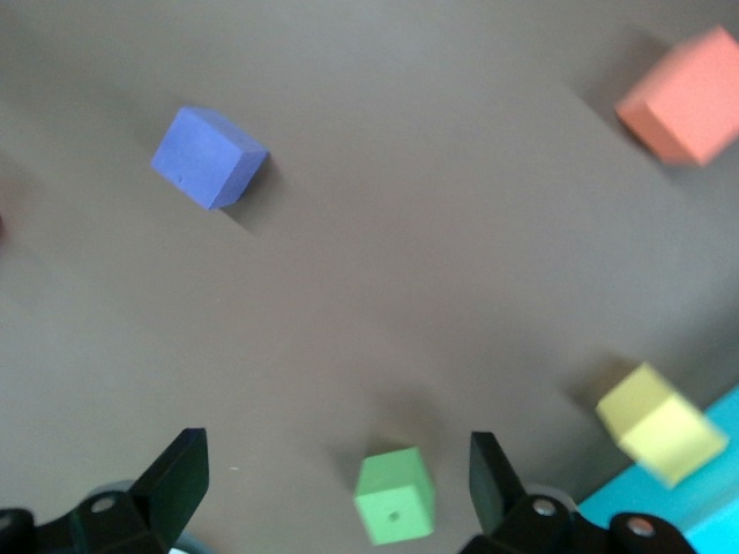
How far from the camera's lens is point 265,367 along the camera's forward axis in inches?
18.87

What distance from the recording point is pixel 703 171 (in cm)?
37.1

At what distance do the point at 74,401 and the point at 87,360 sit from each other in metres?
0.061

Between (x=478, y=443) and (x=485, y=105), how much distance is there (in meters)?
0.321

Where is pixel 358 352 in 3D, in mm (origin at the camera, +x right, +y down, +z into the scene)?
(-14, 76, 459)

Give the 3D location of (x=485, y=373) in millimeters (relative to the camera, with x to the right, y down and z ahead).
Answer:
(113, 94, 445)

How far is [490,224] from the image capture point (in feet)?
1.335

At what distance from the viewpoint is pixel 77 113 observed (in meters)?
0.434

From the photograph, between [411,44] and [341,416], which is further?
[341,416]

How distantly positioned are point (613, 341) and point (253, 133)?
15.37 inches

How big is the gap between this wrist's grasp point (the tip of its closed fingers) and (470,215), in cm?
28.8

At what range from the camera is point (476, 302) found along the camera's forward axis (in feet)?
1.404

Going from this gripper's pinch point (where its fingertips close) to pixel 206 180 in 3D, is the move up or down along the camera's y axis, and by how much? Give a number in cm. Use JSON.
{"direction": "up", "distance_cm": 14.2}

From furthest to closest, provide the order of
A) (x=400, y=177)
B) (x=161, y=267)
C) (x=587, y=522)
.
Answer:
(x=161, y=267) → (x=400, y=177) → (x=587, y=522)

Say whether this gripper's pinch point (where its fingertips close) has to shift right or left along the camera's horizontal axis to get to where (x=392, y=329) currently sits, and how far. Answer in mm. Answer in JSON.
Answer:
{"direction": "right", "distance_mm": 30}

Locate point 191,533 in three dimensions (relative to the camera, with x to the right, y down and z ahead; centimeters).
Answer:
(-22.8, 32.2, 55.8)

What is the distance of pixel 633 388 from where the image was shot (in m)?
0.411

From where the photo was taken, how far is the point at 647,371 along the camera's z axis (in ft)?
1.359

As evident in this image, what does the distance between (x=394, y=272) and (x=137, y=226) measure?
0.267 metres

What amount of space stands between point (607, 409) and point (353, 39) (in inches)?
16.04

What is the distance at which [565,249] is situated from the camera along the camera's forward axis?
15.88 inches

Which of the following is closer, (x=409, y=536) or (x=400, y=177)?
(x=400, y=177)

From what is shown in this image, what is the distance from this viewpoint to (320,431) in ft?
1.607

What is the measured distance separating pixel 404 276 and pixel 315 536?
0.340m

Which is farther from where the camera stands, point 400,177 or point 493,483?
point 400,177

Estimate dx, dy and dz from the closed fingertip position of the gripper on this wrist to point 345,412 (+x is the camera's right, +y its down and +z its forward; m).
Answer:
(-0.018, 0.084, 0.316)

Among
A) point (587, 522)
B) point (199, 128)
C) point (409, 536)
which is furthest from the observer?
point (409, 536)
